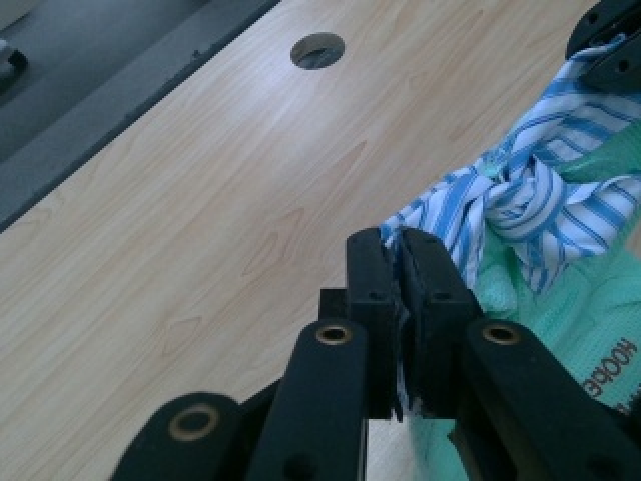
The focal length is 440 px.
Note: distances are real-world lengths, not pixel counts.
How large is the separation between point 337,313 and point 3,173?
1375 millimetres

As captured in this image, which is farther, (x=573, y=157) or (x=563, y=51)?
(x=563, y=51)

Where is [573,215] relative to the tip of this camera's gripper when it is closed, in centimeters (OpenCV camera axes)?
(5.2, -1.3, 0.1)

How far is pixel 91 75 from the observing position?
51.04 inches

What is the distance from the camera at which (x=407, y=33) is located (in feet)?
1.20

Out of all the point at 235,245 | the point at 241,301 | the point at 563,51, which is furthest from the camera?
the point at 563,51

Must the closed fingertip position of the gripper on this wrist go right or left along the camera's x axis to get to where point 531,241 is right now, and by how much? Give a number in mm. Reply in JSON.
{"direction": "right", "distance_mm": 40}

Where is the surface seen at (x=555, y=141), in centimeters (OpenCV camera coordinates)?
(6.3, -2.7, 11.3)

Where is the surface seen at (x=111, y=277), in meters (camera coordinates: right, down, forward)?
(-0.144, 0.026, 0.306)

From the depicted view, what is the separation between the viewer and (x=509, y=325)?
0.228 ft

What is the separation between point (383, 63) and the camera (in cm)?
35.5

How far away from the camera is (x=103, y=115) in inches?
47.24

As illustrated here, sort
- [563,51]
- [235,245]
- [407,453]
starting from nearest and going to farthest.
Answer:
[407,453] < [235,245] < [563,51]

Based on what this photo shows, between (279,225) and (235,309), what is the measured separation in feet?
0.21

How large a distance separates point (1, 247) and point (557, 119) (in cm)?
38.1

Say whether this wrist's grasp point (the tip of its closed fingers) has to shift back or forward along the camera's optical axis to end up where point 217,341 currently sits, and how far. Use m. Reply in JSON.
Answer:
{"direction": "forward", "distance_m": 0.156}

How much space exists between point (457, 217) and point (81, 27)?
170.4 cm

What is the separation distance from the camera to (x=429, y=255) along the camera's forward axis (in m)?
0.09

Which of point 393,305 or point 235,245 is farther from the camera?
point 235,245

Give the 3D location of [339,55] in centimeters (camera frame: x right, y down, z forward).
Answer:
(1.7, -15.9, 36.9)

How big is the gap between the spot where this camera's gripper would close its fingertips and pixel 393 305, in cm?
3.6

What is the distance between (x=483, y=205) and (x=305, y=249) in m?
0.20

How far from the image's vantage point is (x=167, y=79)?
1.22m

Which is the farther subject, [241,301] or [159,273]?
[159,273]

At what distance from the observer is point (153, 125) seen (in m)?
0.37

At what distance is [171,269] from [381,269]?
24.0cm

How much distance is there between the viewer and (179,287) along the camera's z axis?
0.29 metres
